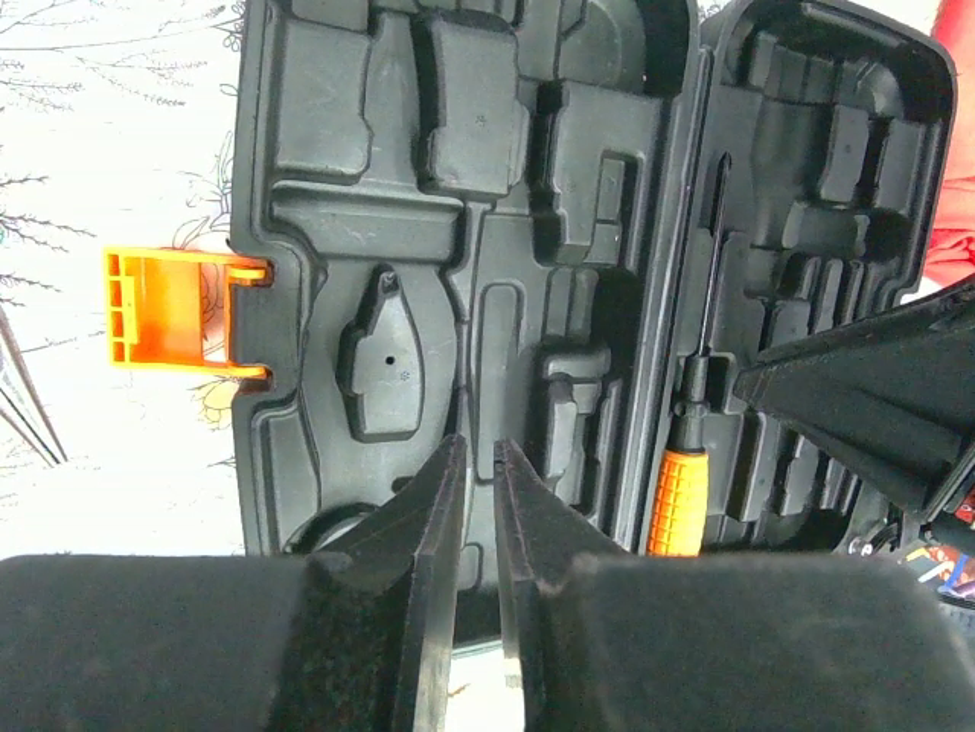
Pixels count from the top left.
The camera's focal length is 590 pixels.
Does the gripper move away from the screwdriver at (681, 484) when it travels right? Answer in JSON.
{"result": false}
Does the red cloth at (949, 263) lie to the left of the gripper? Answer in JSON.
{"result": false}
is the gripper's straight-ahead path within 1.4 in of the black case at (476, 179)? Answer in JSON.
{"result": true}
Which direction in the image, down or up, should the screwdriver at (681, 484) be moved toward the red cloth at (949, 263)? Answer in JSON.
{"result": "up"}
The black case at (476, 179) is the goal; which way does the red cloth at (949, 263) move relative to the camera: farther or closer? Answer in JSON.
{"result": "closer"}
